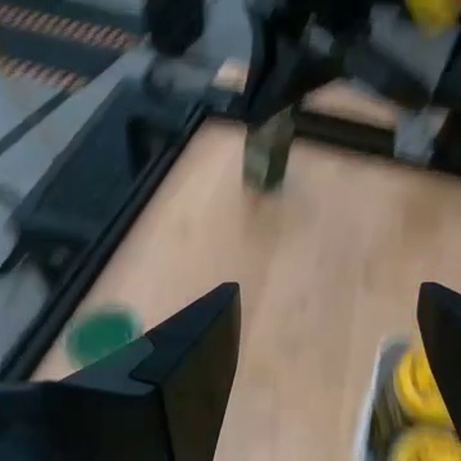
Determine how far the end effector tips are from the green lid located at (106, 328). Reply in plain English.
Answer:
roughly 198 millimeters
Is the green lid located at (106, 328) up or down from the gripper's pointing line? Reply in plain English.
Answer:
Go down.
